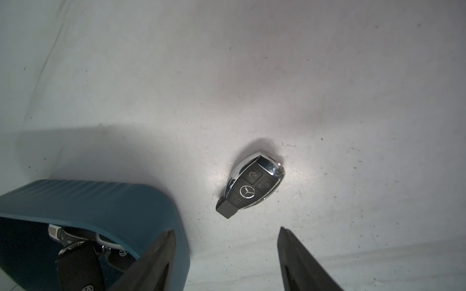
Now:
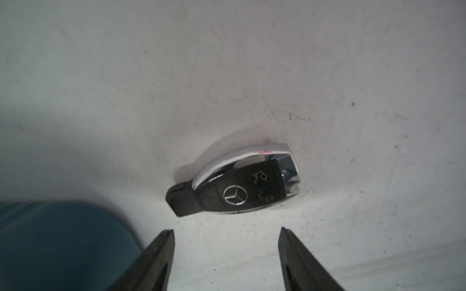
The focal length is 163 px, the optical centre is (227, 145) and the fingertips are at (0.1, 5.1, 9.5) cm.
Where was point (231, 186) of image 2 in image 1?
[243, 186]
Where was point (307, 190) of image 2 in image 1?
[296, 192]
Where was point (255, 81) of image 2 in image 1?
[261, 122]
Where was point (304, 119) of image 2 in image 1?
[291, 145]
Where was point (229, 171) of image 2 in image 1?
[242, 175]
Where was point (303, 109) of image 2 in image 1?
[291, 139]
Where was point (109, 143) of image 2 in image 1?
[172, 151]
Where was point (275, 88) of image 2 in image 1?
[273, 127]
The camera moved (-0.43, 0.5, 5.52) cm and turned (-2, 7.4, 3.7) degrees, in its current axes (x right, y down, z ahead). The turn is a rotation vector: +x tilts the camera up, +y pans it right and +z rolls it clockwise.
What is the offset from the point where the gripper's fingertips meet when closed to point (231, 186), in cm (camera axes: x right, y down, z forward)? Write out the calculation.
Same point in image 1: (243, 186)
Lens distortion: small
With the camera's turn undone = (243, 186) rotated by (2, -7.4, -3.7) degrees = (224, 179)
Disparity in x = 224 - 231 = -7 px, too small to triangulate
Depth by eye: about 8.6 cm
Right of the camera: about 0.2 cm
Down from the camera: about 2.0 cm
From the fingertips = (right, down, depth) - fingertips = (0.2, 2.0, 8.6) - (0.1, 5.1, 9.5) = (0.1, -3.1, -0.9) cm
Would the fingertips close on that exact spot? no
